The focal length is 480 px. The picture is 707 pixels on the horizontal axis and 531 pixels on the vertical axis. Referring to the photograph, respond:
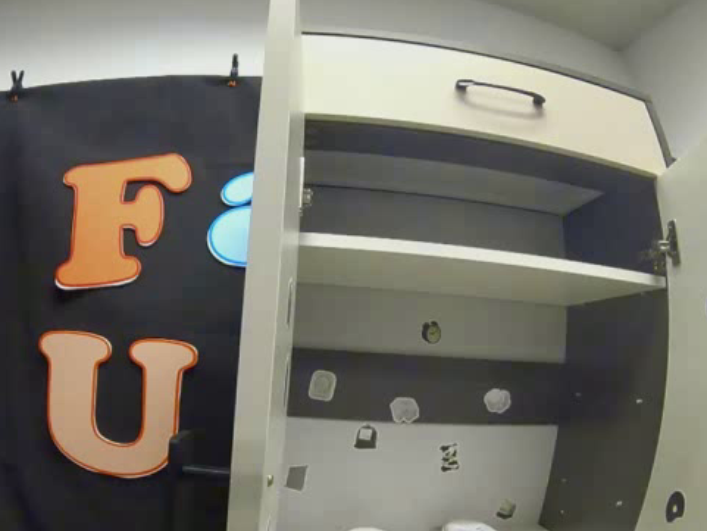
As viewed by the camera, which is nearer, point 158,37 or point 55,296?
point 55,296

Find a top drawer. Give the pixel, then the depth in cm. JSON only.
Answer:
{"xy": [487, 108], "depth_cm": 55.8}

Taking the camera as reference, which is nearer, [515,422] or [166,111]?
[515,422]

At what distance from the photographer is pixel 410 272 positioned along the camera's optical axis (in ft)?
2.04

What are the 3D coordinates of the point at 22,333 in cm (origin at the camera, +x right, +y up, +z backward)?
(-66.5, -13.6, -77.2)

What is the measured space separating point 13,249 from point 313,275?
680 millimetres

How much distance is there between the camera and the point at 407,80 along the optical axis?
0.55m

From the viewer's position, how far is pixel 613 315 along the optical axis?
0.66 metres

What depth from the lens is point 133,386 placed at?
779 mm

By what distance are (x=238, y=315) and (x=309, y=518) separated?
430mm

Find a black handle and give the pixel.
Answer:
[188,527]

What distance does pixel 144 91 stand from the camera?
3.477 ft

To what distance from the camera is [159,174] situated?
946 mm

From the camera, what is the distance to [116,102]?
3.383ft

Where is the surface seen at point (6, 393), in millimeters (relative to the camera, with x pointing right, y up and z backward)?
(-696, -275, -727)

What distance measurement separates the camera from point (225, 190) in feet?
3.13

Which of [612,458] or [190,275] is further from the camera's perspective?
[190,275]

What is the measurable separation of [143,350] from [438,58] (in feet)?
2.45

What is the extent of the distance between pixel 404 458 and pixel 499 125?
1.873ft
